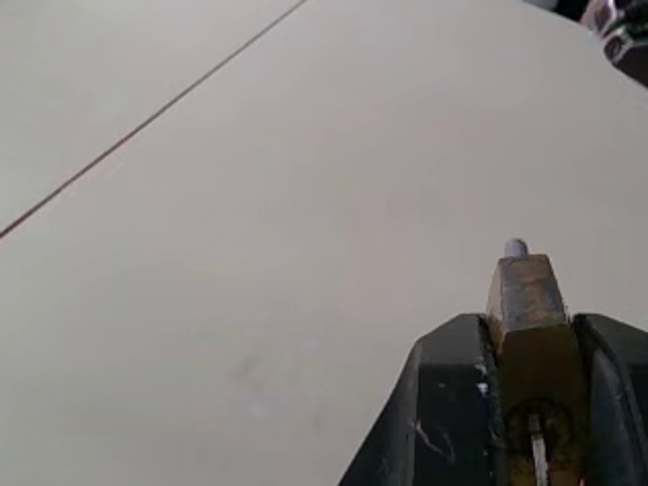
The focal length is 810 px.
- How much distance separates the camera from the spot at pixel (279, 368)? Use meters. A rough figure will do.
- The depth is 0.25 meters.
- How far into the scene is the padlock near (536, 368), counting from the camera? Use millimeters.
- The padlock near (536, 368) sits about 86 millimeters away.
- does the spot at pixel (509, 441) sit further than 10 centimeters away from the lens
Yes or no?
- no
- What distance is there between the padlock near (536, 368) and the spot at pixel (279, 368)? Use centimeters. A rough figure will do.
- 17 centimeters
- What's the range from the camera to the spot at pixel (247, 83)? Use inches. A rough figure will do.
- Depth: 15 inches.
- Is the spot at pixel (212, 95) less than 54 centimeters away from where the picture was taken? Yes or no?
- yes
